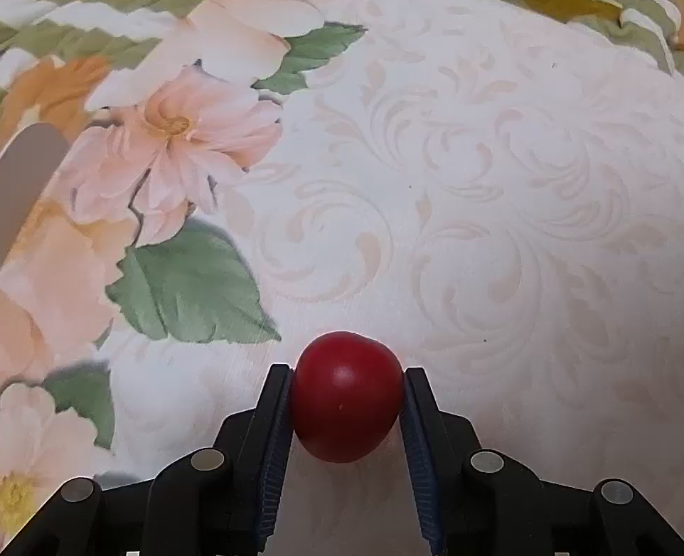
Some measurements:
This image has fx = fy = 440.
Please compare the small red round fruit seen at (347, 397) and the white patterned bed sheet seen at (493, 202) and say which is nearer to the camera. -> the small red round fruit
I'd like to know which is nearer the camera: the spot at (74, 466) or the spot at (274, 456). -> the spot at (274, 456)
Depth to the spot at (616, 324), please. (in inches) -> ~5.8 in
Say which is nearer to the lens: the spot at (15, 136) or the spot at (638, 149). -> the spot at (15, 136)
Length of the straight line joining the small red round fruit seen at (347, 397) and the spot at (15, 136) in inches? -> ~6.3 in
Say the depth of the spot at (413, 290). (in inches) -> ~6.0 in
Depth estimate for the spot at (410, 286), please. (in inches) -> ~6.0 in
